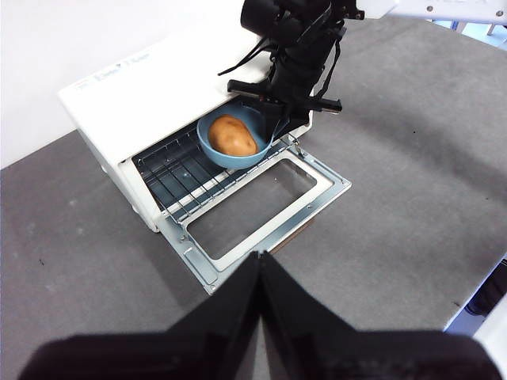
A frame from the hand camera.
Operator: If the aim is to nudge the cream TOSHIBA oven near (136, 111) so it ends up further from the orange-brown potato near (230, 136), should the gripper contact the cream TOSHIBA oven near (136, 111) on its left or right side from the camera's perspective?
1: left 2: right
Robot: 2
Operator: Which side of the cream TOSHIBA oven near (136, 111) is the orange-brown potato near (230, 136) not on, left or right?
1: left 2: right
Robot: 1
